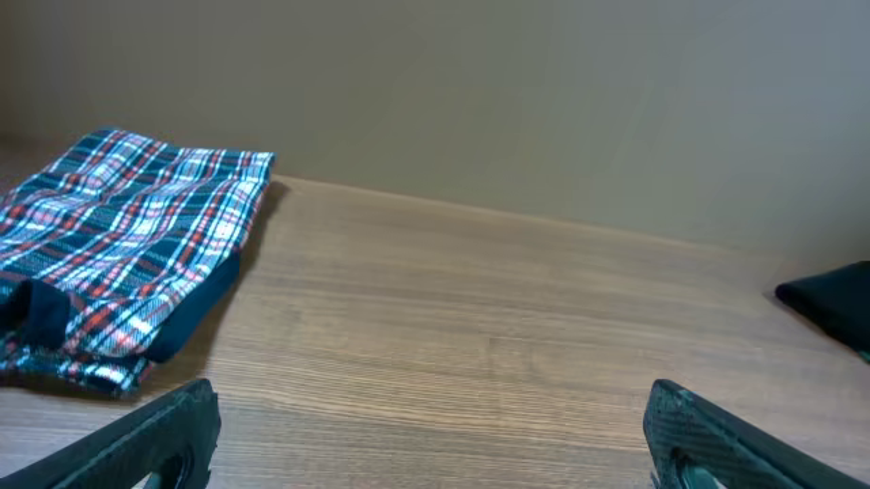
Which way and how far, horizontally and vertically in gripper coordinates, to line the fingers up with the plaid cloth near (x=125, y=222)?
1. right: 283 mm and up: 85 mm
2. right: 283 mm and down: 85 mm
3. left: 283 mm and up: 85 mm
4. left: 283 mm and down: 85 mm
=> 4
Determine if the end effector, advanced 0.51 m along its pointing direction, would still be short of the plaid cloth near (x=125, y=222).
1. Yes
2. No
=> 2
